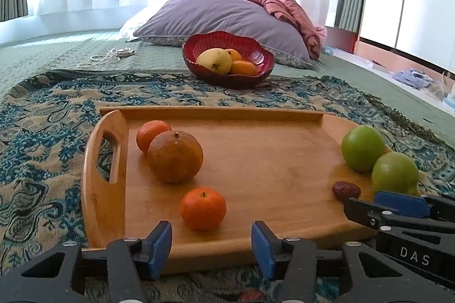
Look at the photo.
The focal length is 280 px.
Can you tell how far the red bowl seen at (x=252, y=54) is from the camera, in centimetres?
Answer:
65.0 cm
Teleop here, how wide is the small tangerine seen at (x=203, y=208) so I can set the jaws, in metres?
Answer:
0.035 m
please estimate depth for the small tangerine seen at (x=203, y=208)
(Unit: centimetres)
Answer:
20.3 cm
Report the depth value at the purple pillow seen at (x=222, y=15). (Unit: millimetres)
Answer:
931 mm
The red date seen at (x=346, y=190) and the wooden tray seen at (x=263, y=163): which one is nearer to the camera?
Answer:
the red date
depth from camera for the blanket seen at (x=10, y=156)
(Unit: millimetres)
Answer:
269 mm
